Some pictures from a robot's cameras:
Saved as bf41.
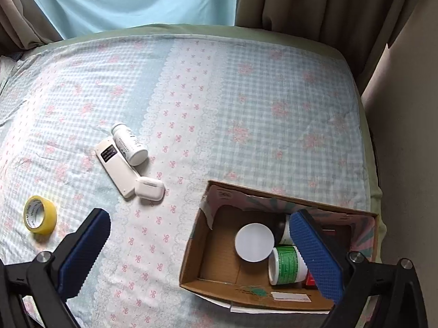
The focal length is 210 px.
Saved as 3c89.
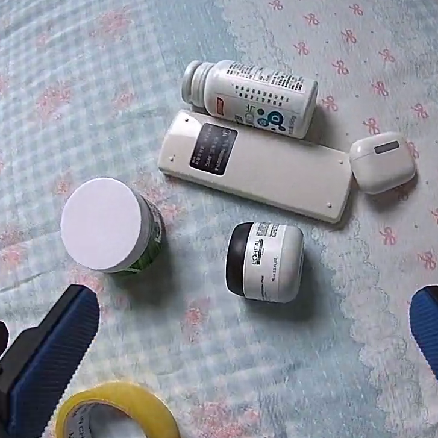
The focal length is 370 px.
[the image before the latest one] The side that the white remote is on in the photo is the left.
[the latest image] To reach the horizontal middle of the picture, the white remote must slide left.
